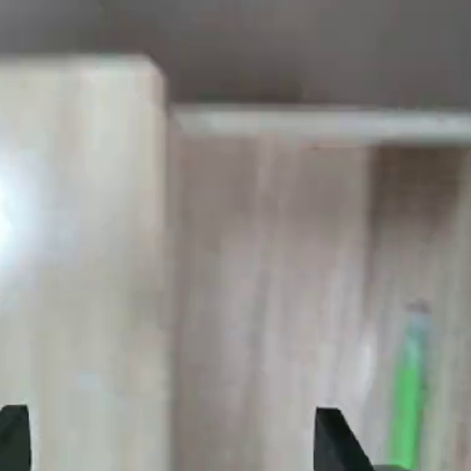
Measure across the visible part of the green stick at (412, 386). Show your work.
Physical size ≈ 2.2 cm
Edge pixels: (392, 385), (427, 387)
Size in the image = √((427 − 392)² + (387 − 385)²) = 35 px
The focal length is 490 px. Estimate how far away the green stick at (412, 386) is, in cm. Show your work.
Depth = focal length × physical size / size in the image = 490 × 2.2 / 35 = 30.8 cm
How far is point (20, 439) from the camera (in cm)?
13.4
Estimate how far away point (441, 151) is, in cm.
29.8
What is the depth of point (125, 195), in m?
0.191
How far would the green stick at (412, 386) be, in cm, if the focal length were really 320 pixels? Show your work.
Depth = focal length × physical size / size in the image = 320 × 2.2 / 35 = 20.1 cm
